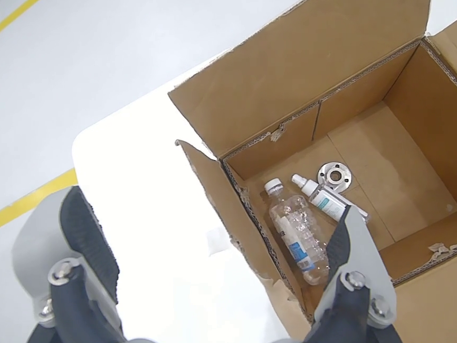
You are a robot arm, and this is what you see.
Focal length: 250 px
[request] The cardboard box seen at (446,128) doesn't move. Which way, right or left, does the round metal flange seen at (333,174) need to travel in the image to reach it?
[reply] Right.
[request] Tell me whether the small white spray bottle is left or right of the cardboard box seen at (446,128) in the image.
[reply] Left.
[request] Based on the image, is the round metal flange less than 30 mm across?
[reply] No.
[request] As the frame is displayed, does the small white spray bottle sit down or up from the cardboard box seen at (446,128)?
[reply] Down.
